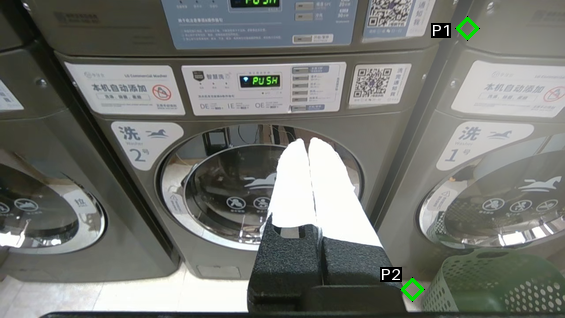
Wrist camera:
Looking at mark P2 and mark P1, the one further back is mark P2.
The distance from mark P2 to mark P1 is 103.7 cm.
